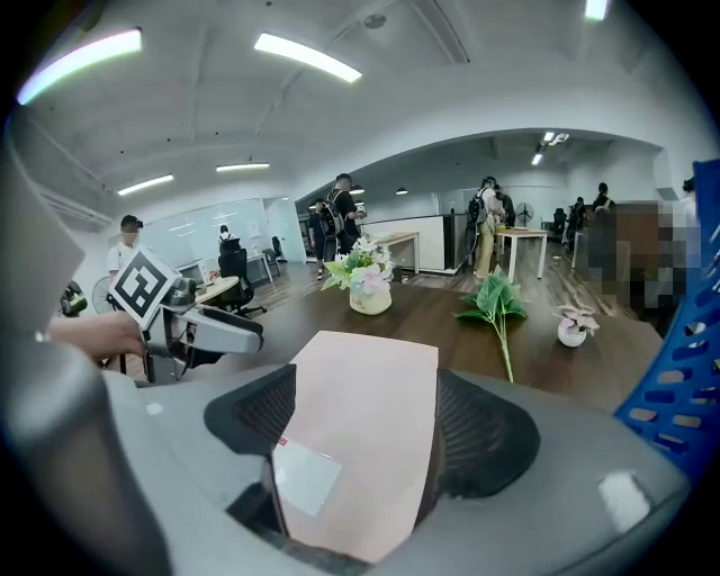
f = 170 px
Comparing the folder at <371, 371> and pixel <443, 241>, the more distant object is pixel <443, 241>.
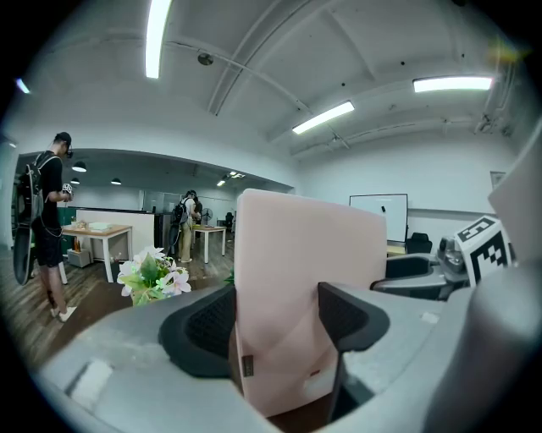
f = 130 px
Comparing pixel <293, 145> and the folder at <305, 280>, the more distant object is pixel <293, 145>.
